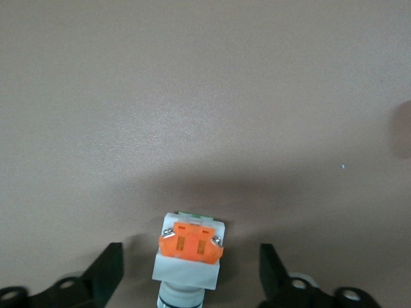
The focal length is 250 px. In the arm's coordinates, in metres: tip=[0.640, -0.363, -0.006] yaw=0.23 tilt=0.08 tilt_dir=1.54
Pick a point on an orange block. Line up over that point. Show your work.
Orange block: pixel (188, 255)
Spot straight below the gripper: (191, 250)
Offset right in the picture ~ -0.001 m
Offset up in the picture ~ 0.005 m (measured in the arm's xy plane; from this camera angle, the point appears below the landing spot)
Picture right, in the arm's axes = (cos(yaw), sin(yaw)) = (cos(0.23), sin(0.23)) = (0.974, 0.228)
Picture up, in the arm's axes = (-sin(yaw), cos(yaw)) = (-0.228, 0.974)
Move = offset right * picture right + offset up * picture up = -0.001 * (0.974, 0.228) + 0.005 * (-0.228, 0.974) = (-0.002, 0.005) m
Goal = tip + move = (0.640, -0.363) + (-0.002, 0.005) = (0.638, -0.358) m
Distance to move = sqrt((-0.002)**2 + 0.005**2) = 0.005 m
Lined up before the move (within 0.02 m)? 0.005 < 0.02, so yes
